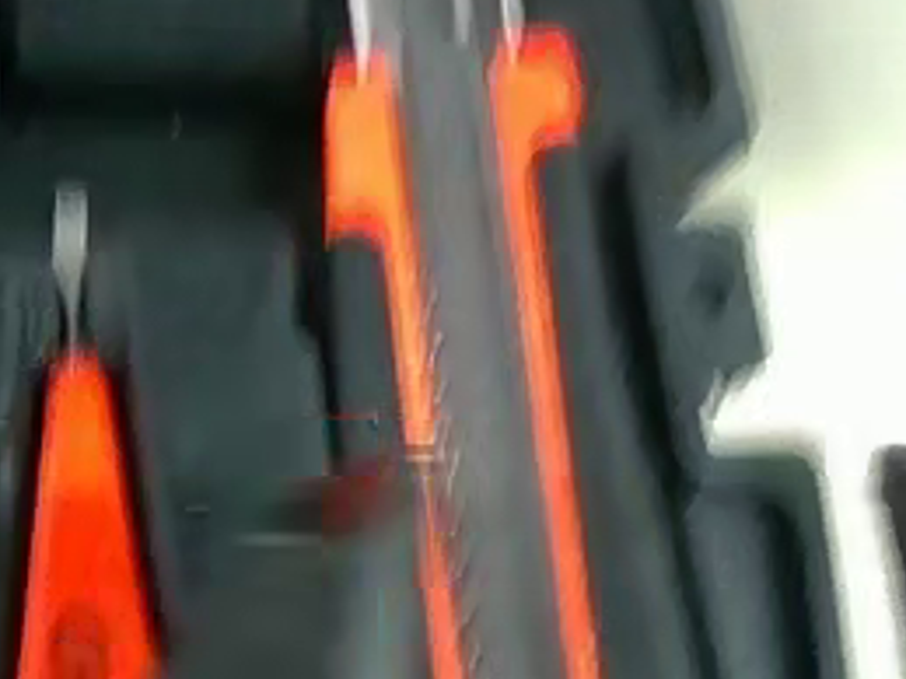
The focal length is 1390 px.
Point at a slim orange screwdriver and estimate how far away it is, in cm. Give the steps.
Position in the image: (82, 645)
Edge pixels: (30, 576), (145, 586)
Span in the image = √((145 - 30)² + (586 - 576)²) = 115 px
True span ≈ 1.1 cm
Depth = focal length × true span / span in the image = 1390 × 1.1 / 115 = 13.3 cm
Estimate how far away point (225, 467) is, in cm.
14.1
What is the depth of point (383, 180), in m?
0.15
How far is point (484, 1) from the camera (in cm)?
16.3
